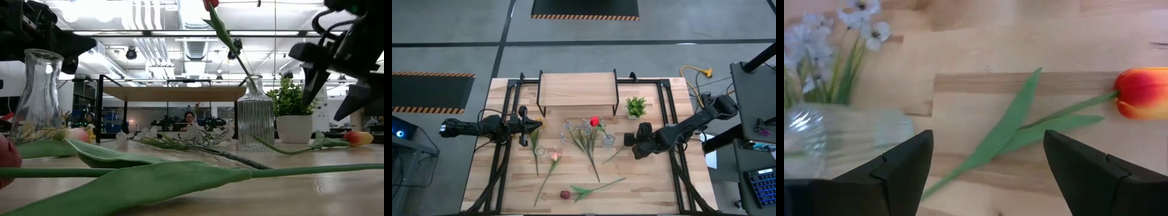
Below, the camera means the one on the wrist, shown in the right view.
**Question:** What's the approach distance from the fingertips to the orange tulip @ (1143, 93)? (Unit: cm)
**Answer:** 2.3

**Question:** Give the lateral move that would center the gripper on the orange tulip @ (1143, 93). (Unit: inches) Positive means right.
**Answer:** 3.8

